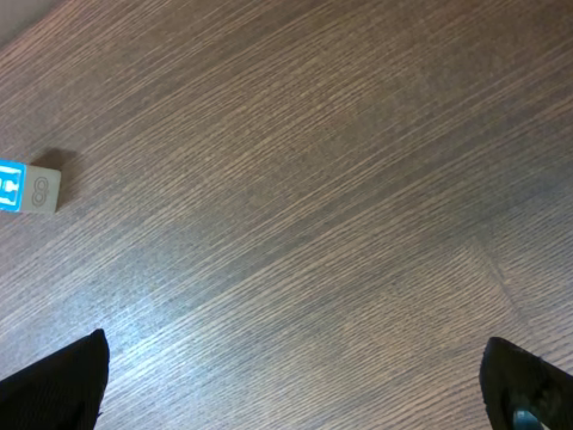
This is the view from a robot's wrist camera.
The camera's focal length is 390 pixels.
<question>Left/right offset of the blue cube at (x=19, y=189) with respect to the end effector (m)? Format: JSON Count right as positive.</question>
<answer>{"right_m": -0.172}</answer>
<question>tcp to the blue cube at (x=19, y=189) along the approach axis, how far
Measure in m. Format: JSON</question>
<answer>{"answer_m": 0.151}</answer>
